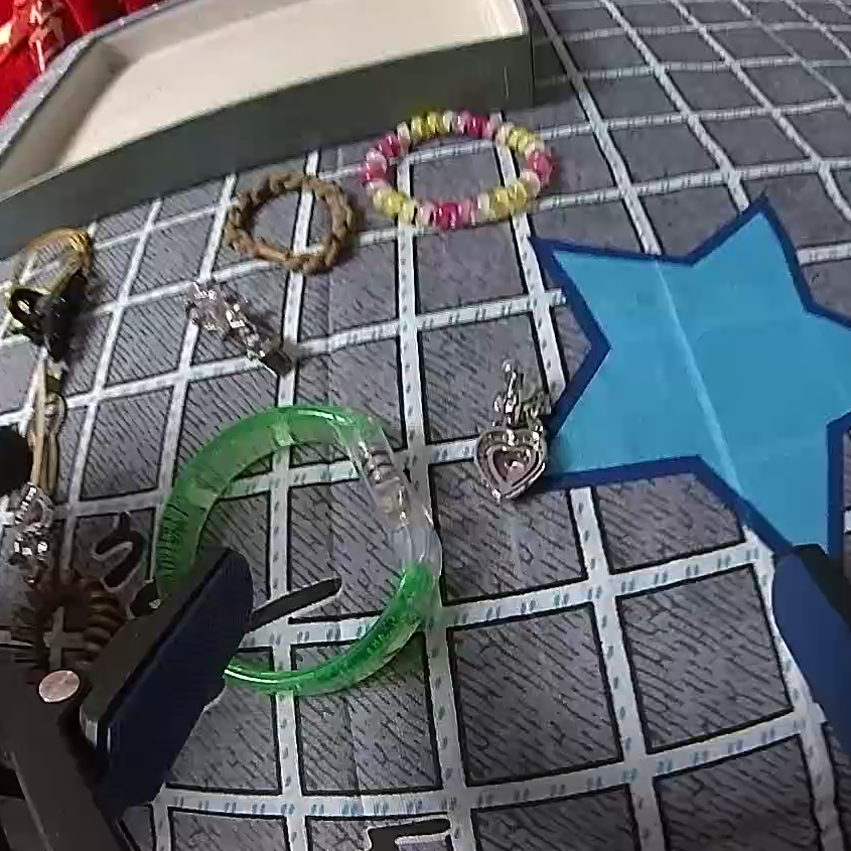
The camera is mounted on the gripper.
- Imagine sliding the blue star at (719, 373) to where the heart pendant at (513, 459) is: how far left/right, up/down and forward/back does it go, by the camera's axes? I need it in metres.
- Left by 0.057 metres; down by 0.022 metres; back by 0.012 metres
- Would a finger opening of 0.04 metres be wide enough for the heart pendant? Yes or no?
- Yes
